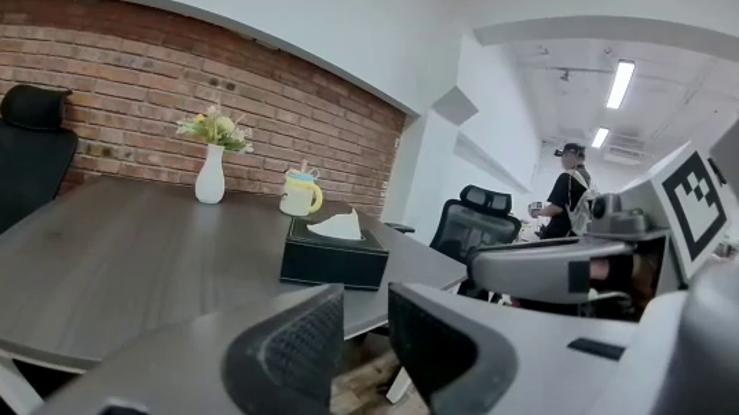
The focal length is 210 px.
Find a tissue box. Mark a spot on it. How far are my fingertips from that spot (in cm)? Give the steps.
Where the fingertips would meet: at (380, 281), depth: about 11.0 cm
Tissue box: at (315, 259), depth: about 37.0 cm
Forward = object depth - fingertip depth = 37.0 - 11.0 = 26.0 cm
Right of the fingertips: about -10.3 cm
Down from the fingertips: about 8.2 cm
Distance = sqrt(forward^2 + right^2 + down^2) = sqrt(26.0^2 + (-10.3)^2 + 8.2^2) = 29.1 cm
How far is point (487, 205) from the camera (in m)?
1.290
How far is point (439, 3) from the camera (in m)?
1.173
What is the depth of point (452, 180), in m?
2.110
